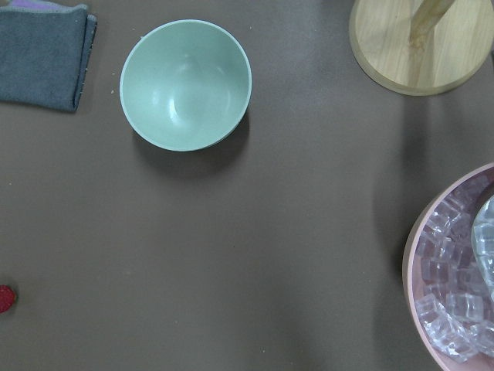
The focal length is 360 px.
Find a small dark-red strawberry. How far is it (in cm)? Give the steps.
Pixel: (8, 295)
Edges: (8, 286), (8, 309)
Size in pixels = 309 - 286 = 23 px
Actual size: about 2.5 cm
Distance = focal length * actual size / size in pixels = 360 * 2.5 / 23 = 39.1 cm
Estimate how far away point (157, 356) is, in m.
0.390
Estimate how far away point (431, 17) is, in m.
0.345
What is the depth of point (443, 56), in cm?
37.4
